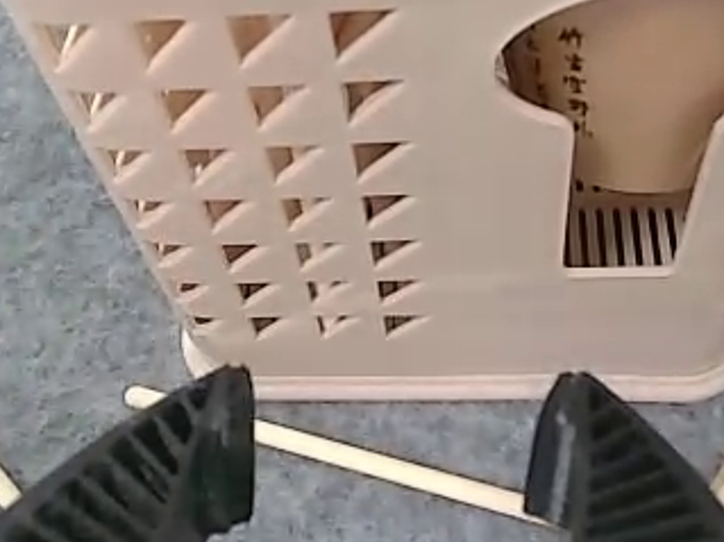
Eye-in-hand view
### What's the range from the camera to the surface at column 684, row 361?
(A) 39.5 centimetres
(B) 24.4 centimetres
(B) 24.4 centimetres

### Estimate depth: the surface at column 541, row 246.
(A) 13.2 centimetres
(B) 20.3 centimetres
(B) 20.3 centimetres

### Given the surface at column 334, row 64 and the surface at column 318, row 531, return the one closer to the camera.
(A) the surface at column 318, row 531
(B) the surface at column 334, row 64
(B) the surface at column 334, row 64

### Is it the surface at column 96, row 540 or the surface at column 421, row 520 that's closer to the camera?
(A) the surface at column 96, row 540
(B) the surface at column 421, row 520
(A) the surface at column 96, row 540

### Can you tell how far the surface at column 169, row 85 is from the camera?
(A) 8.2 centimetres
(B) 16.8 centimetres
(B) 16.8 centimetres

